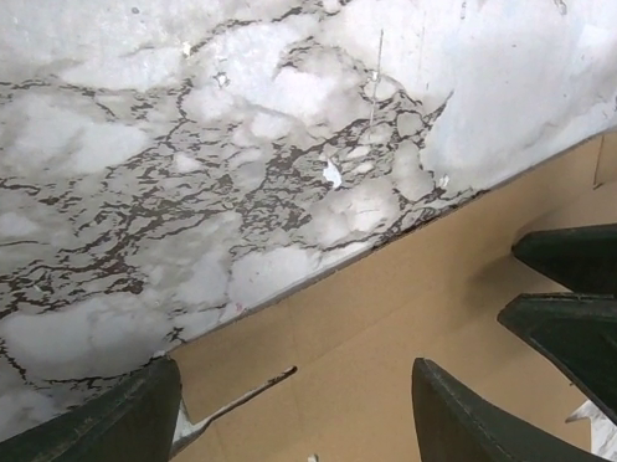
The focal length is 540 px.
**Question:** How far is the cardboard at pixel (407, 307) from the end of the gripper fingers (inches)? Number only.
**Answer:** 3.0

